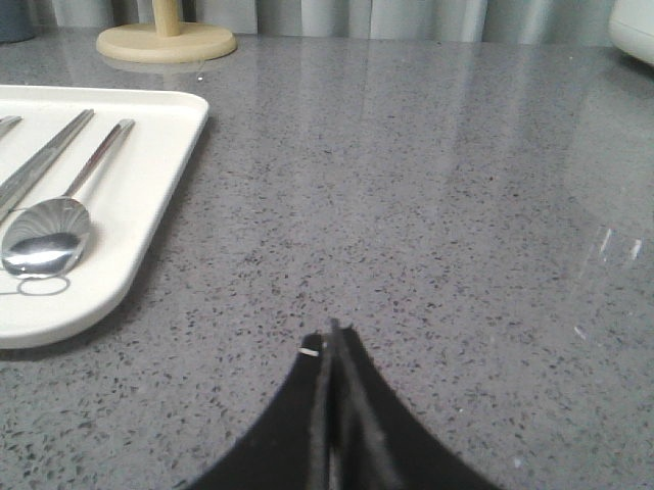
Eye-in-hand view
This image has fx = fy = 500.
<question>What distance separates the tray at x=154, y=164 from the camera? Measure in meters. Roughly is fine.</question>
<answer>0.32 m.</answer>
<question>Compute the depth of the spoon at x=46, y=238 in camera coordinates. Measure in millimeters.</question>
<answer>234 mm.</answer>
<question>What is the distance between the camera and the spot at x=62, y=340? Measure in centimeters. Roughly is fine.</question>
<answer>19 cm.</answer>
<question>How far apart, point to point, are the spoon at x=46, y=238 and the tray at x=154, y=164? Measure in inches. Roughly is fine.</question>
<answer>4 in.</answer>
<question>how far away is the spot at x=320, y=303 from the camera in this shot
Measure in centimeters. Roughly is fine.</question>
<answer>22 cm.</answer>
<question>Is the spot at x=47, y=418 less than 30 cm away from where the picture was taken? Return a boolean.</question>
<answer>True</answer>
